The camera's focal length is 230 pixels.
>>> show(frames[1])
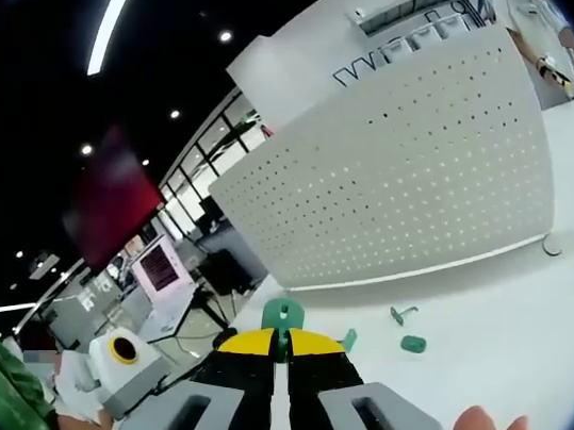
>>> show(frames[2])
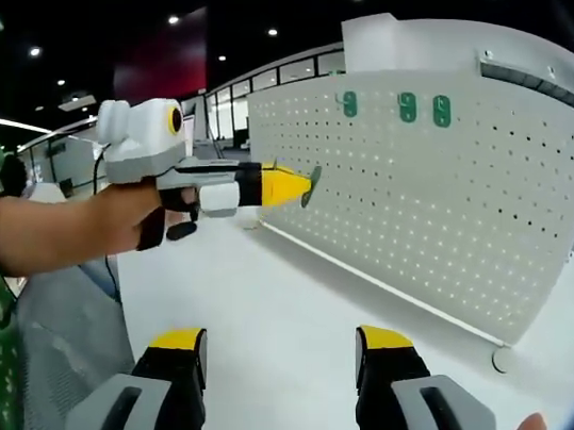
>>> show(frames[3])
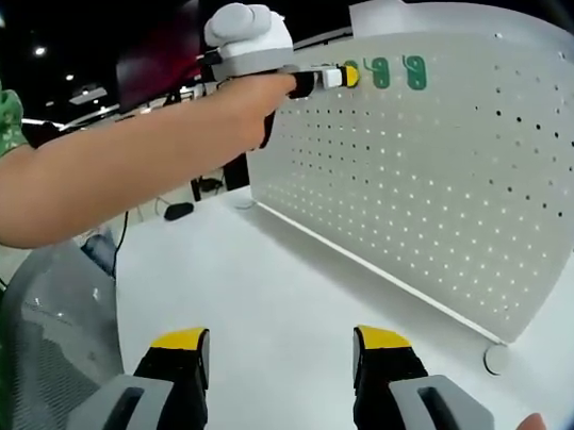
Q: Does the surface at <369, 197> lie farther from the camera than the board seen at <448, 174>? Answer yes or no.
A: Yes
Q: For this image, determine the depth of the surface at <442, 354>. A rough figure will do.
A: The surface at <442, 354> sits about 20 cm away.
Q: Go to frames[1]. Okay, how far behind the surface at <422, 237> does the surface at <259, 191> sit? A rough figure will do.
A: Close to 12 cm.
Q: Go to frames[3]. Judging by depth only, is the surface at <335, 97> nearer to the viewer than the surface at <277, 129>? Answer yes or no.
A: Yes
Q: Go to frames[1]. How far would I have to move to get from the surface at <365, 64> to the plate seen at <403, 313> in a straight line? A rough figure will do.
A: Somewhere around 263 cm.
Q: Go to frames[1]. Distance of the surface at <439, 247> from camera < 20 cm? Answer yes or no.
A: No
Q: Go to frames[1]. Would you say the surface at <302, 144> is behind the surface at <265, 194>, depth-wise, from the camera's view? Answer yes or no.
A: No
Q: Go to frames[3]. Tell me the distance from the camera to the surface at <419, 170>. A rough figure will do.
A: It's 25 cm away.
